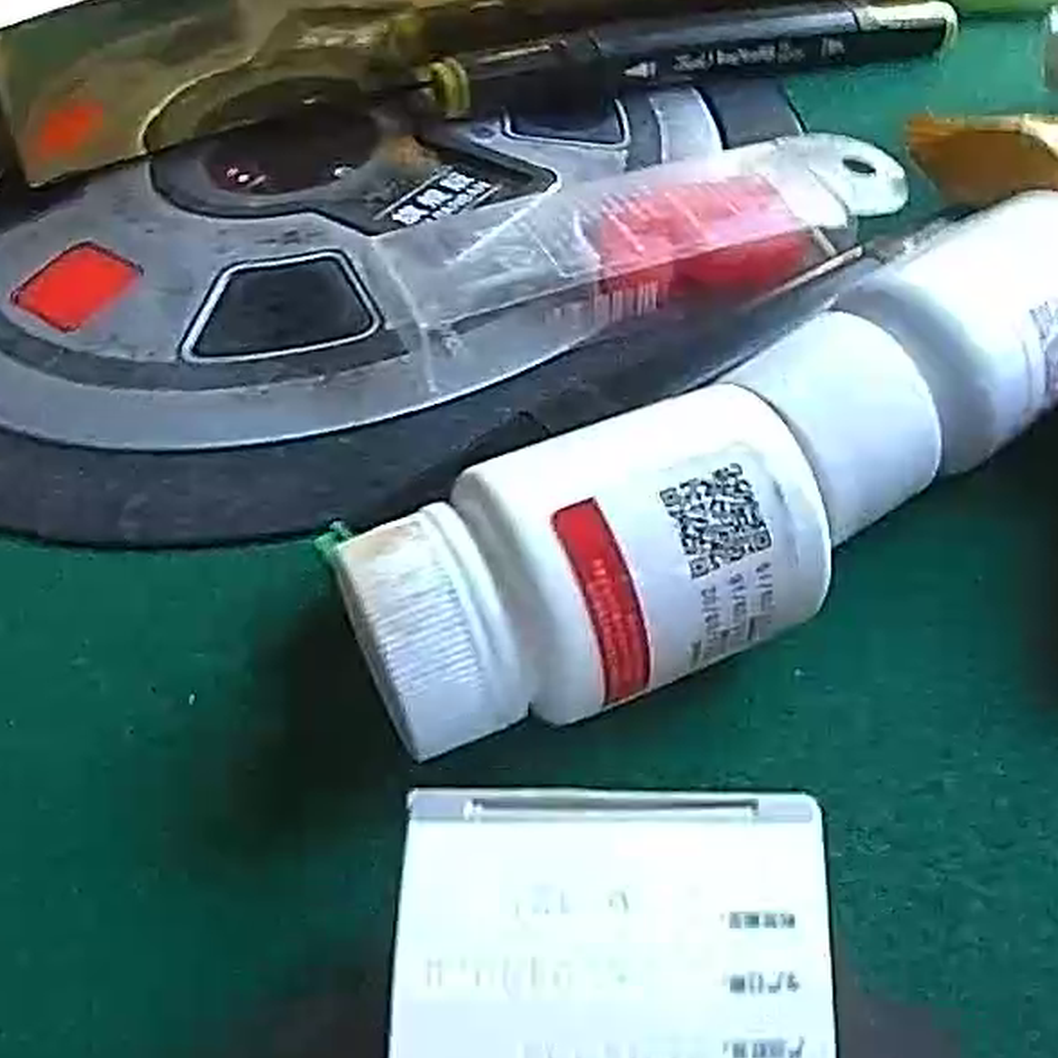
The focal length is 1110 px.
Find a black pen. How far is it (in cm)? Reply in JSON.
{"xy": [579, 69], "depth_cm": 22.6}
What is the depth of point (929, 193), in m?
0.21
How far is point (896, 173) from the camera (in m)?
0.20
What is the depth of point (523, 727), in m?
0.14
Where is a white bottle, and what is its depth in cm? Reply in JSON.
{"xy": [638, 548], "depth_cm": 12.6}
